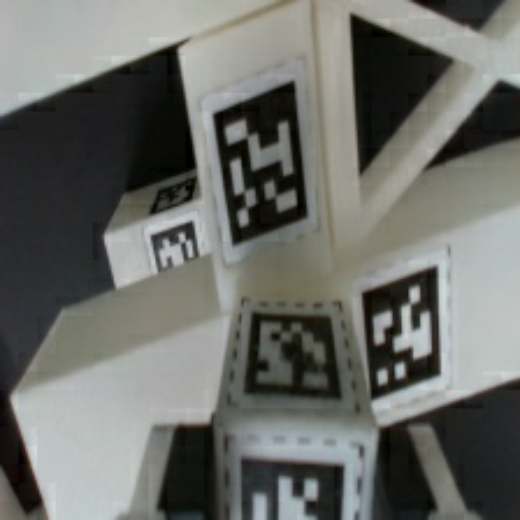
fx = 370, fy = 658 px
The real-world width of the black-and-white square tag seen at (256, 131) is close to 0.024 m.
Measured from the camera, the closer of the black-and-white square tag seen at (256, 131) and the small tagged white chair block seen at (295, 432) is the small tagged white chair block.
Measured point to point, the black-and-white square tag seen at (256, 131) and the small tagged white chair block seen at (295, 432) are 0.043 m apart.
